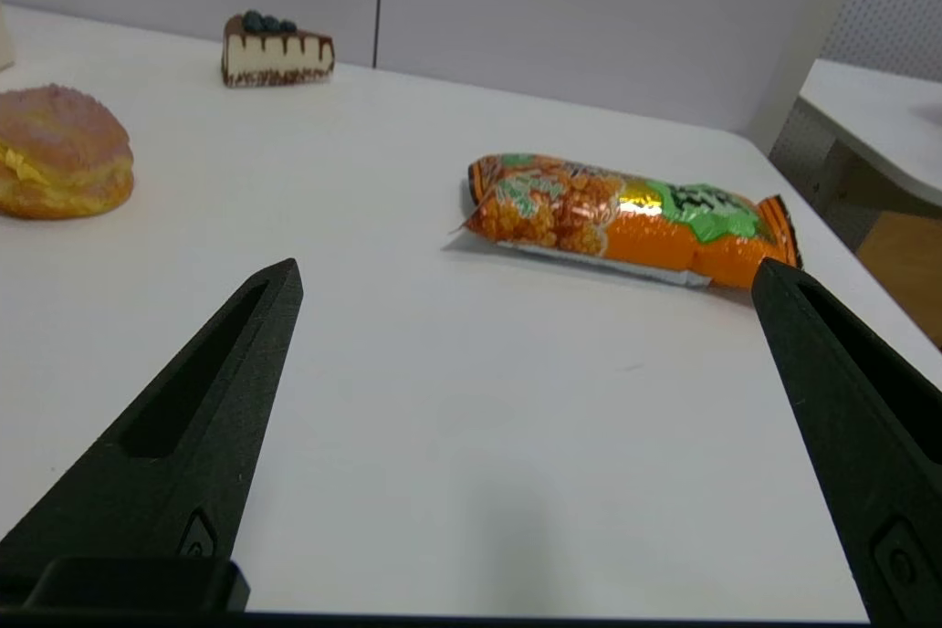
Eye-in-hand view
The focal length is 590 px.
Judging from the image, the cake slice seen at [276, 54] is about 0.092 meters long.
A grasp on the cake slice seen at [276, 54] requires a jaw opening of about 0.052 meters.
The cake slice seen at [276, 54] appears at a camera distance of 0.506 meters.
